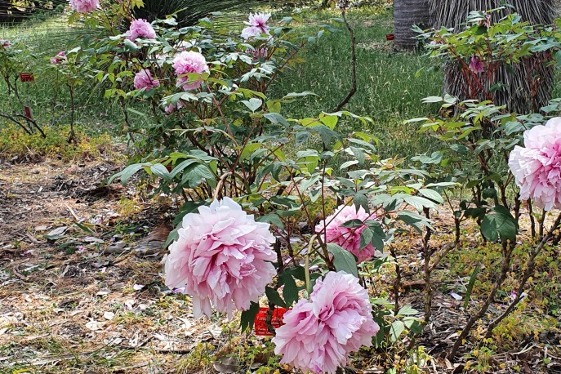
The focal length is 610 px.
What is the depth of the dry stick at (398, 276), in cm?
208.6
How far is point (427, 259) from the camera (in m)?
2.123
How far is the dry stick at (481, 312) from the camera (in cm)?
202.7
